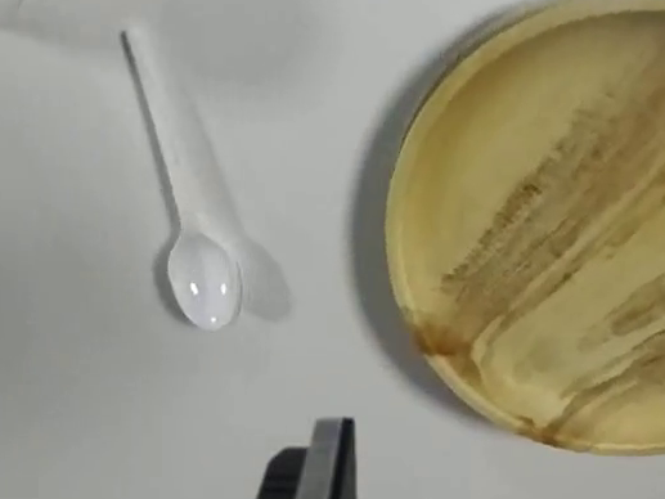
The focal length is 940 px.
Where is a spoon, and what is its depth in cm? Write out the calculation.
Location: (203, 270)
Endpoints: (167, 63), (217, 328)
Span in pixels = sqrt((217 - 167)**2 + (328 - 63)**2) = 270 px
Physical span ~ 15.1 cm
Depth = focal length * physical span / span in pixels = 940 * 15.1 / 270 = 52.6 cm
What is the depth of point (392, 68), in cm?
46.1
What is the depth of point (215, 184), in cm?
49.6
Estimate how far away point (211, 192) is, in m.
0.498
